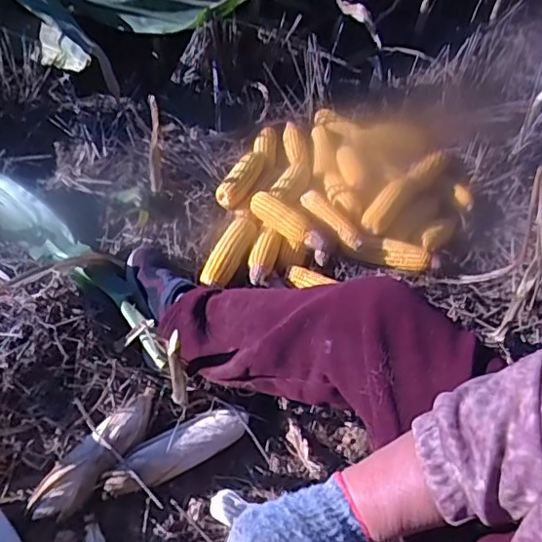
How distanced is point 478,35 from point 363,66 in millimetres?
323

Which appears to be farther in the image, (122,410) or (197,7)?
(197,7)

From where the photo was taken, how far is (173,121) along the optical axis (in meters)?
1.413

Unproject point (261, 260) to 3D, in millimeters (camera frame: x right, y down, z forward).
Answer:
(-18, -20, 1049)

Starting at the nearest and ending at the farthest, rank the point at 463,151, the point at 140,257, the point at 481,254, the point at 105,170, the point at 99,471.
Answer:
the point at 99,471 → the point at 140,257 → the point at 481,254 → the point at 105,170 → the point at 463,151

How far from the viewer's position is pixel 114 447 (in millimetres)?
800

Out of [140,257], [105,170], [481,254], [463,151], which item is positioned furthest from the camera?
[463,151]

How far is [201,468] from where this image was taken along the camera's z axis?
2.736ft

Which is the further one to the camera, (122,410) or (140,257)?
(140,257)

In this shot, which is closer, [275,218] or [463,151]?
[275,218]

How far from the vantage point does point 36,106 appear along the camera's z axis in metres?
1.390

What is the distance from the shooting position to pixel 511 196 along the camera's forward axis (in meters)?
1.297

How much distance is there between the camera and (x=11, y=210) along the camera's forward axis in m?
1.099

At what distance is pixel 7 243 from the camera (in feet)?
3.495

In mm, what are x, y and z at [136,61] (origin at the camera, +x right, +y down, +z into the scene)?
(-369, -575, 1502)

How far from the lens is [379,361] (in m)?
0.561

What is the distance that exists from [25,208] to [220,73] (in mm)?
655

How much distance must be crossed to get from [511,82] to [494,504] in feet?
4.962

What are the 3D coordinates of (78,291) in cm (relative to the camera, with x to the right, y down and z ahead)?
(-33.2, 3.6, 94.2)

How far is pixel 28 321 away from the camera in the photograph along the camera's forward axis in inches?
35.68

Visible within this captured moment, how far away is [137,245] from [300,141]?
50.4cm

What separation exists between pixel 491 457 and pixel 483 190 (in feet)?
3.404

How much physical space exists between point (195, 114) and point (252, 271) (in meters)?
0.649
